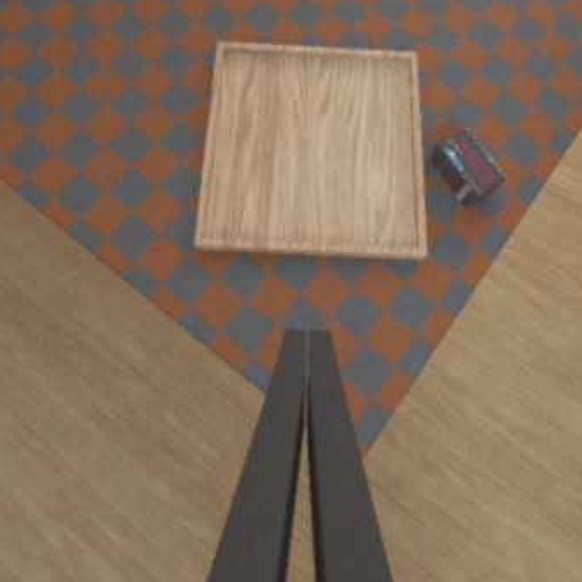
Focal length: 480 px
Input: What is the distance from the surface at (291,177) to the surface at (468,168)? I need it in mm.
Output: 159 mm.
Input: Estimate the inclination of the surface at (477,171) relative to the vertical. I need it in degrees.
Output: 90°.
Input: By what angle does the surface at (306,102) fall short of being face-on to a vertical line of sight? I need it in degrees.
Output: 0°.
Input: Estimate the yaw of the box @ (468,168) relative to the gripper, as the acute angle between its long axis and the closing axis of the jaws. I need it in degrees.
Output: 57°.
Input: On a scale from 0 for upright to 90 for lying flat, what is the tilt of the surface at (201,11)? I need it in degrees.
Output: 90°.
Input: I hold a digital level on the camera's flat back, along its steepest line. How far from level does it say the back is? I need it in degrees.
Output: 14°.
